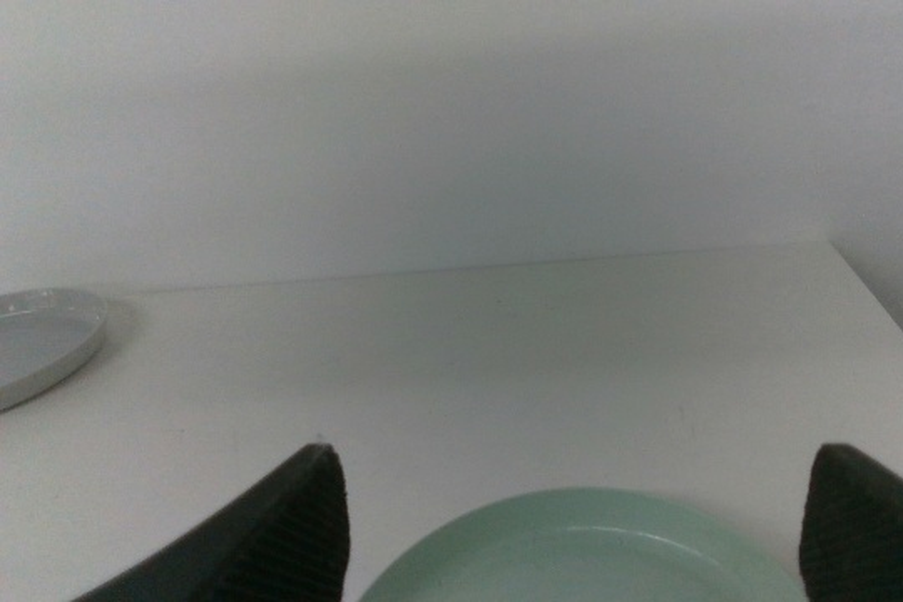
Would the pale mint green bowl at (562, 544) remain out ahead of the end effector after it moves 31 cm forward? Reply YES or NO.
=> NO.
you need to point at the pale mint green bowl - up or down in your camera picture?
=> Down.
